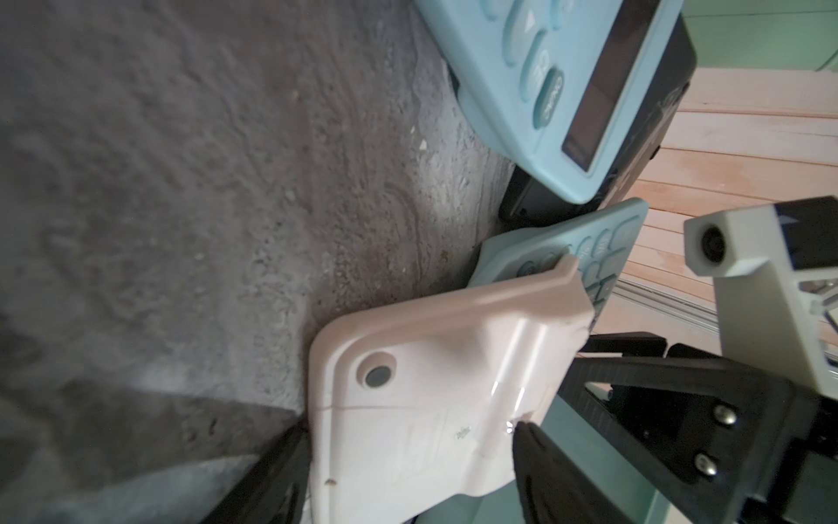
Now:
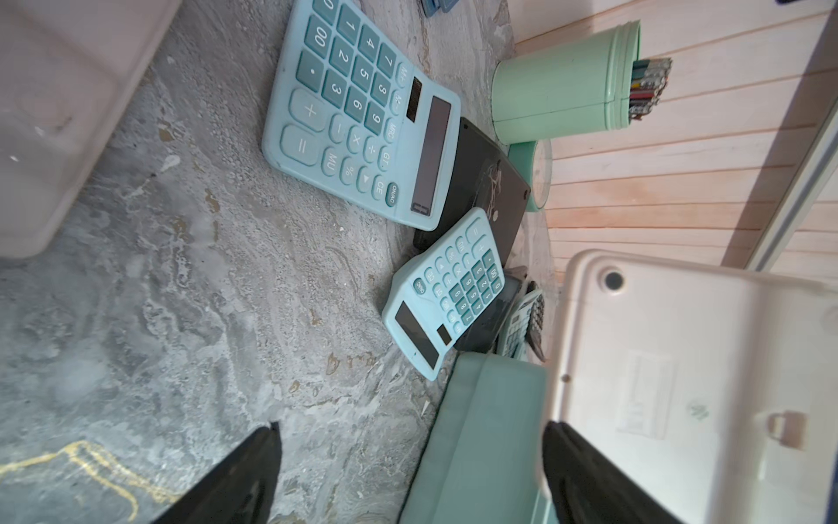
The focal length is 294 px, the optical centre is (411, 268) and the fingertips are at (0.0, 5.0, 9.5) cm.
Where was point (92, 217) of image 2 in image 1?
out of view
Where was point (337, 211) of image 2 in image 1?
[425, 95]
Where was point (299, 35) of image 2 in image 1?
out of view
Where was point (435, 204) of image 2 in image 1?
[602, 152]
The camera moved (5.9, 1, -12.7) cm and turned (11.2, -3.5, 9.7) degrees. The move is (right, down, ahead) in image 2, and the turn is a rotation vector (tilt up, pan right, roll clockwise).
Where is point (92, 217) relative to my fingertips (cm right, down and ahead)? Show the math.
Match in image 1: out of view, so can't triangulate
Depth by eye ~ 12.5 cm
Right of the camera = (x - centre x) * depth / focal length = (92 - 411) * 12.5 / 294 = -13.6 cm
Down from the camera = (y - centre y) * depth / focal length = (217 - 268) * 12.5 / 294 = -2.2 cm
Offset = (right, down, depth) - fingertips = (-13.6, -2.2, 12.5) - (0.0, 5.0, 9.5) = (-13.6, -7.2, 3.0) cm
Between the fingers? no
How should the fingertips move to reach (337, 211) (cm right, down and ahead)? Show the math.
Match in image 1: (425, 95)
Lens distortion: small
Corrected for the turn = (425, 95) rotated by (-11.2, 3.5, -9.7) degrees = (419, 163)
Shift in x = 419 - 337 = 82 px
Pixels from centre = 419 - 411 = 8 px
Depth = (focal length * move right - pixels from centre * move ahead) / shift = (294 * 5.9 - 8 * (-12.7)) / 82 = (1734.6 - (-101.6)) / 82 = 1836.2 / 82 = 22.4 cm
Right of the camera ~ -5.6 cm
Down from the camera ~ -4.0 cm
Offset = (right, down, depth) - fingertips = (-5.6, -4.0, 22.4) - (0.0, 5.0, 9.5) = (-5.6, -9.0, 12.9) cm
Between the fingers? no
